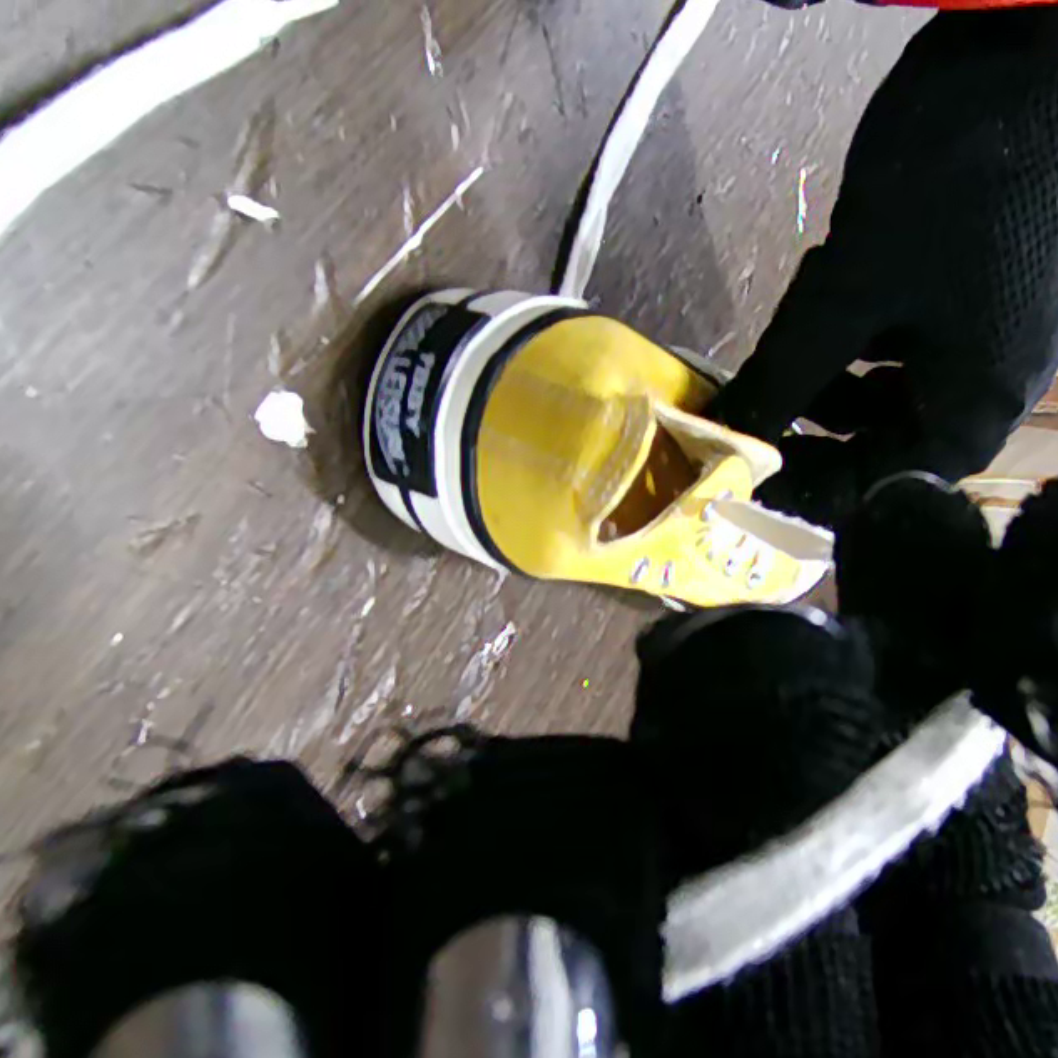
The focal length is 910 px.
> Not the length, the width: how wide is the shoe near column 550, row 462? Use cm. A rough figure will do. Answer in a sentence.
A gripper closing on the shoe near column 550, row 462 needs an opening of about 6cm.
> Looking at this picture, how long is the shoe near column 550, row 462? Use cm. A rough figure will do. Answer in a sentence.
The overall length of the shoe near column 550, row 462 works out to 10cm.
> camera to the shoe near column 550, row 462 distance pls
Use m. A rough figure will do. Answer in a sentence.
The z-distance from the camera to the shoe near column 550, row 462 is 0.21m.
